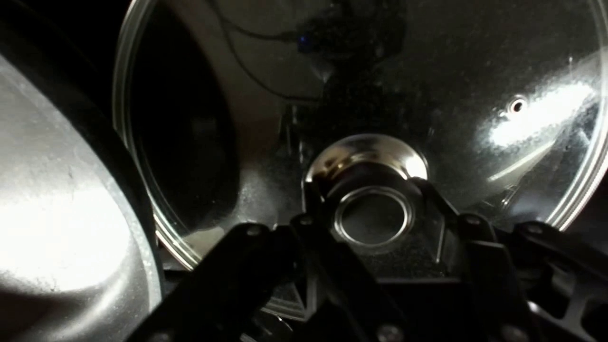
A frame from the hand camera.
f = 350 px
* **depth of the surface at (270, 109):** 19.3 cm.
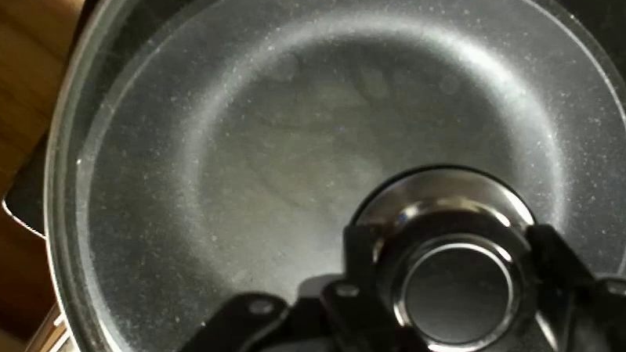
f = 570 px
* **depth of the surface at (109, 217):** 24.4 cm.
